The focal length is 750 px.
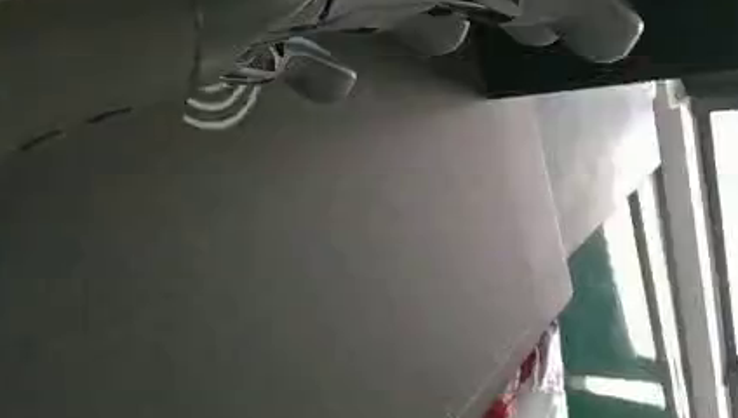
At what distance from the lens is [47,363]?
204 mm

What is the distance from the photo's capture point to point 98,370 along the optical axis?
21.6 cm

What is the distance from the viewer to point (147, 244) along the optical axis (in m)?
0.23

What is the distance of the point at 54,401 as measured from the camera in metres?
0.20

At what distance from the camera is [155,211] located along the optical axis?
0.776 ft

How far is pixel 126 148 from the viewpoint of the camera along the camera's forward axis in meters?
0.23

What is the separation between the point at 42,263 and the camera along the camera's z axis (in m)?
0.20
